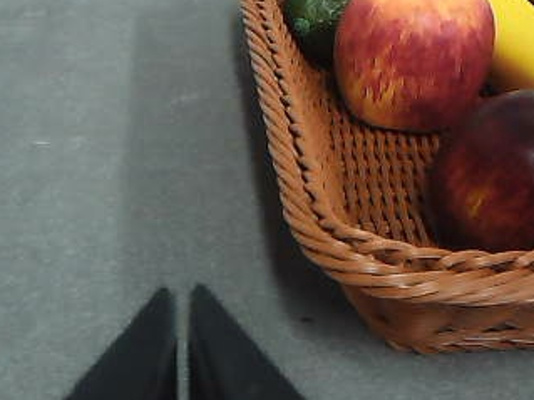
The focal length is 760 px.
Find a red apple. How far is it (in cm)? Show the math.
Location: (414, 37)
Edges: (335, 41), (491, 57)
Size in the image = √((491 - 335)² + (57 - 41)²) = 157 px
Physical size ≈ 6.7 cm
Depth = focal length × physical size / size in the image = 760 × 6.7 / 157 = 32.4 cm
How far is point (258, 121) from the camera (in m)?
0.38
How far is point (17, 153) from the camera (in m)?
0.36
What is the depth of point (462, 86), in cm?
32.8
